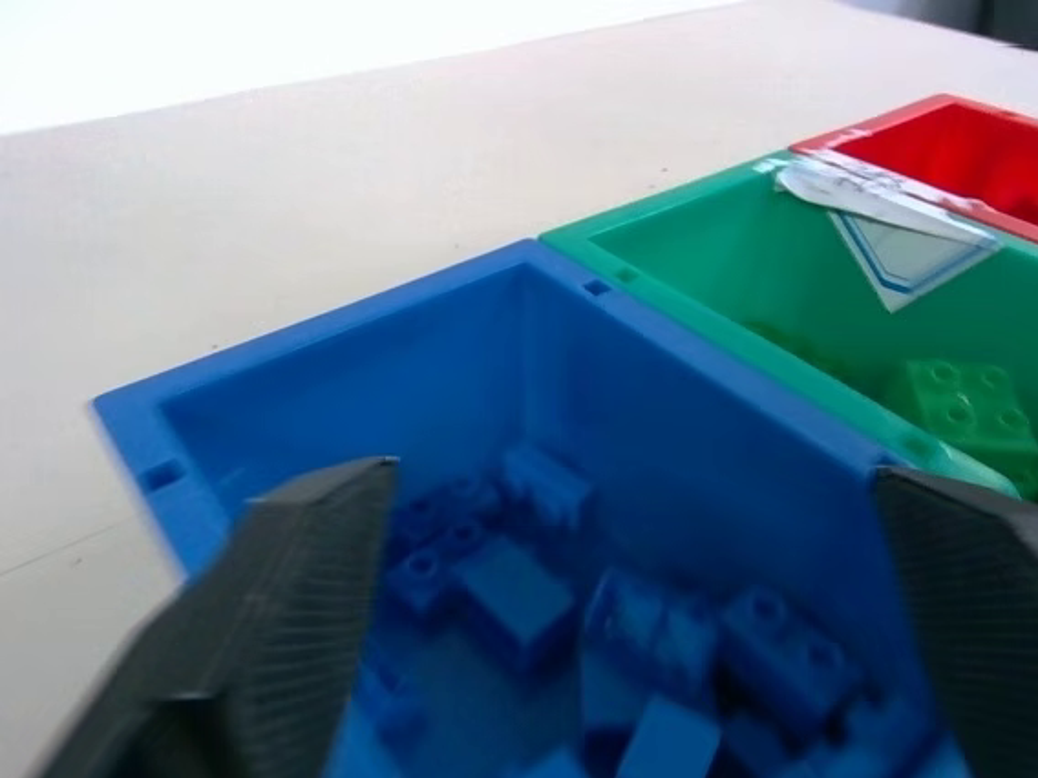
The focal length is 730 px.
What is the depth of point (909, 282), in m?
0.247
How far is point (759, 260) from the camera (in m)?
0.266
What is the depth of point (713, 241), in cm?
25.0
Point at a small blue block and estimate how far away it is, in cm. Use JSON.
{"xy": [671, 749], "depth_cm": 15.3}
